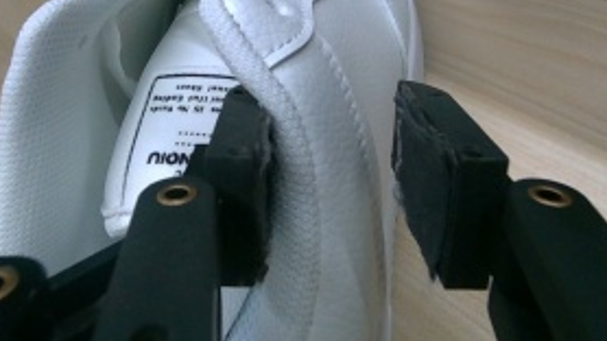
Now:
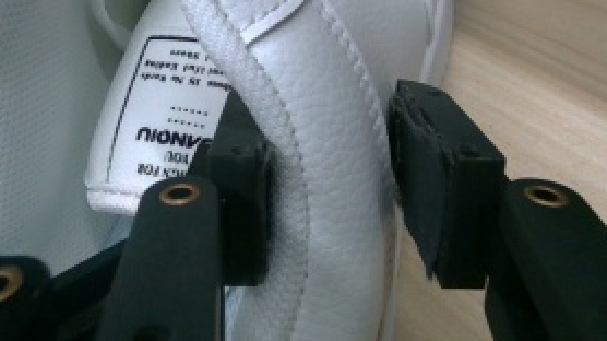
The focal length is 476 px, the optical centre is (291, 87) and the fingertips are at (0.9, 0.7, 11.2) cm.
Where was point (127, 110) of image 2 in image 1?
[138, 139]
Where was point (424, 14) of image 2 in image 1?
[399, 55]
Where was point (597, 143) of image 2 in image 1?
[556, 166]
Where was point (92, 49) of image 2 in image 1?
[105, 95]
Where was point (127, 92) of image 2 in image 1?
[138, 124]
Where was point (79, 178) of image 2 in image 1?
[97, 209]
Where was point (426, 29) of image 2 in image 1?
[402, 68]
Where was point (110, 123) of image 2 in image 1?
[123, 152]
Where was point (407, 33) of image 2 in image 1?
[386, 71]
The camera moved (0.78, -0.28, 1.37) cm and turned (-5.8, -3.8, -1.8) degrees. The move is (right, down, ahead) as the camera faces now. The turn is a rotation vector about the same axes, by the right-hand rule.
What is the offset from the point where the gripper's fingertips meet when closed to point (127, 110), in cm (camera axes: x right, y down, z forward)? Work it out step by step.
In image 1: (138, 139)
Lens distortion: small
With the camera's turn undone = (138, 139) rotated by (5.8, 3.8, 1.8) degrees = (172, 86)
Disparity in x = 172 - 127 = 45 px
Pixels from centre = 172 - 291 = -119 px
Depth = (focal length * move right - pixels from centre * move ahead) / disparity = (476 * 0.78 - (-119) * 1.37) / 45 = (371.28 - (-163.03)) / 45 = 534.31 / 45 = 11.9 cm
Right of the camera = (x - centre x) * depth / focal length = (127 - 291) * 11.9 / 476 = -4.1 cm
Down from the camera = (y - centre y) * depth / focal length = (110 - 87) * 11.9 / 476 = 0.6 cm
Offset = (right, down, depth) - fingertips = (-4.1, 0.6, 11.9) - (0.9, 0.7, 11.2) = (-5.0, -0.1, 0.7) cm
Between the fingers? maybe
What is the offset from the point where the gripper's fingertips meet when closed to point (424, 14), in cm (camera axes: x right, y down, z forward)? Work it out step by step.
In image 1: (399, 55)
Lens distortion: small
With the camera's turn undone = (399, 55) rotated by (5.8, 3.8, 1.8) degrees = (436, 9)
Disparity in x = 436 - 424 = 12 px
Pixels from centre = 436 - 291 = 145 px
Depth = (focal length * move right - pixels from centre * move ahead) / disparity = (476 * 0.78 - 145 * 1.37) / 12 = (371.28 - 198.65) / 12 = 172.63 / 12 = 14.4 cm
Right of the camera = (x - centre x) * depth / focal length = (424 - 291) * 14.4 / 476 = 4.0 cm
Down from the camera = (y - centre y) * depth / focal length = (14 - 87) * 14.4 / 476 = -2.2 cm
Offset = (right, down, depth) - fingertips = (4.0, -2.2, 14.4) - (0.9, 0.7, 11.2) = (3.1, -2.9, 3.2) cm
Between the fingers? no
